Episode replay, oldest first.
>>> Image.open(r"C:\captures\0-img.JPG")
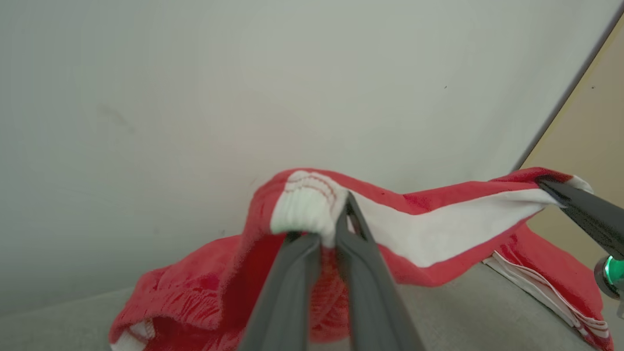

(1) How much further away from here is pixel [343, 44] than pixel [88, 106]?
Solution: About 5.1 inches.
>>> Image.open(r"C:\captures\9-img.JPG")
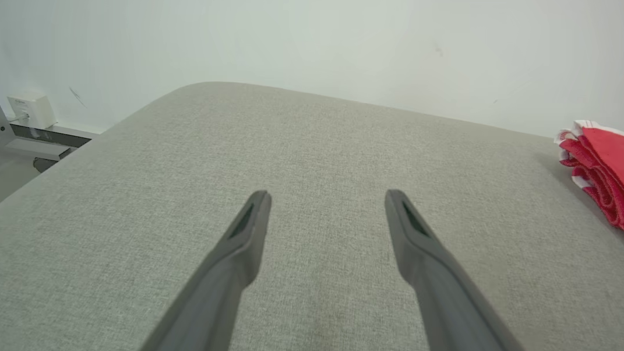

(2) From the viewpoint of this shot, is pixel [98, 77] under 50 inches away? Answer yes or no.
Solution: Yes.
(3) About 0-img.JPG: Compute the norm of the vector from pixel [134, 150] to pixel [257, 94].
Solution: It's about 5.7 inches.
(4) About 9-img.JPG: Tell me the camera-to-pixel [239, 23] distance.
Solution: Roughly 24.2 inches from the viewpoint.
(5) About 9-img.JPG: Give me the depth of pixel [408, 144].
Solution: Looks like 13.6 inches.
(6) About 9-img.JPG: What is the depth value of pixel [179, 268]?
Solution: Pixel [179, 268] sits about 7.7 inches away.
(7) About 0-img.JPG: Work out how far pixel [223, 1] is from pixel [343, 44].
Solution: Estimated: 6.5 inches.
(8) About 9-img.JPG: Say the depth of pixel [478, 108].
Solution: 24.9 inches or so.
